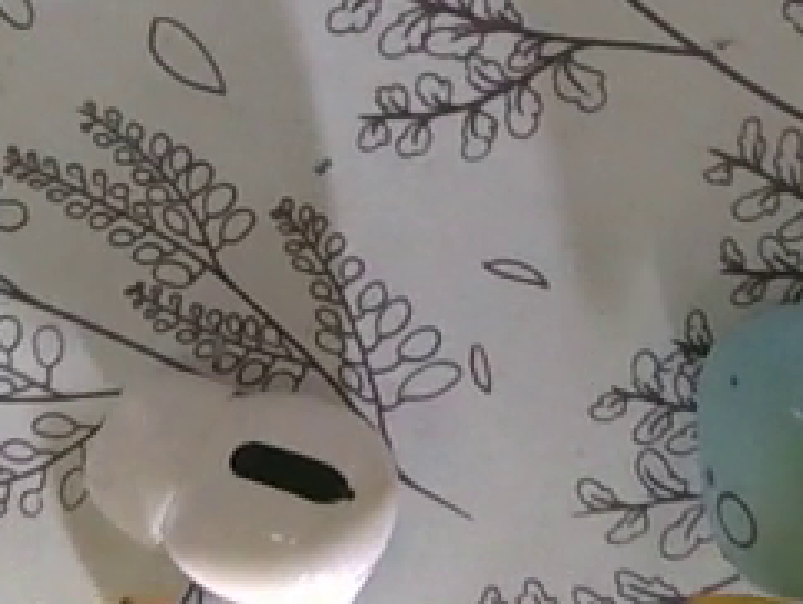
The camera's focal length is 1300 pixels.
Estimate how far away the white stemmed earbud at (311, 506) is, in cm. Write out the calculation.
Real size ≈ 1.8 cm
Opposite edges: (172, 564), (396, 471)
Size in pixels = √((396 − 172)² + (564 − 471)²) = 243 px
Depth = focal length × real size / size in pixels = 1300 × 1.8 / 243 = 9.6 cm
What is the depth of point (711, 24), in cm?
9.5
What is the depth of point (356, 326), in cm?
9.9
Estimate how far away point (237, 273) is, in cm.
9.8
